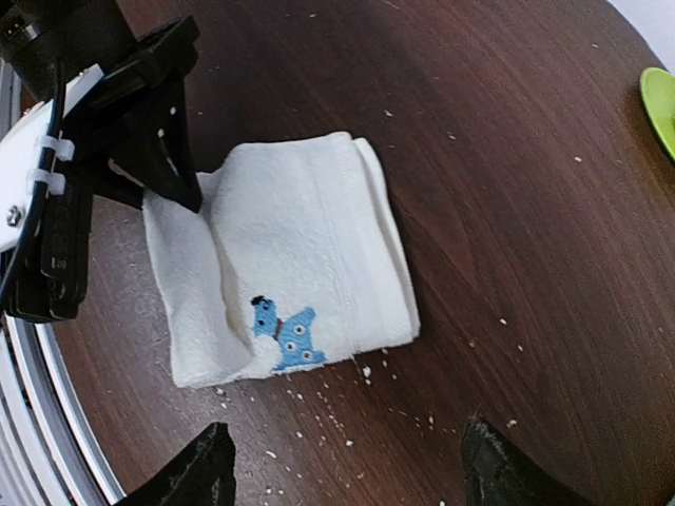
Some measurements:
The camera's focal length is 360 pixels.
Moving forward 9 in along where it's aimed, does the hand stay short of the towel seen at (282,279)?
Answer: No
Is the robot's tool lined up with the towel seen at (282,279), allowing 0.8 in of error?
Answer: No
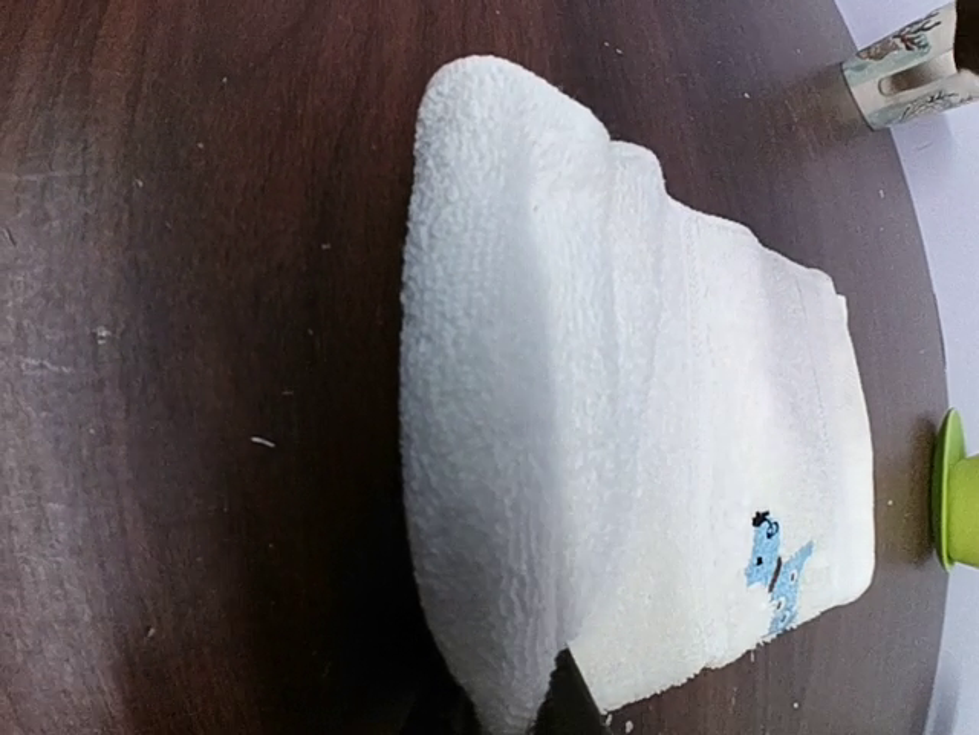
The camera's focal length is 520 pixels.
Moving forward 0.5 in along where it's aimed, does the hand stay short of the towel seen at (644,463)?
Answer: Yes
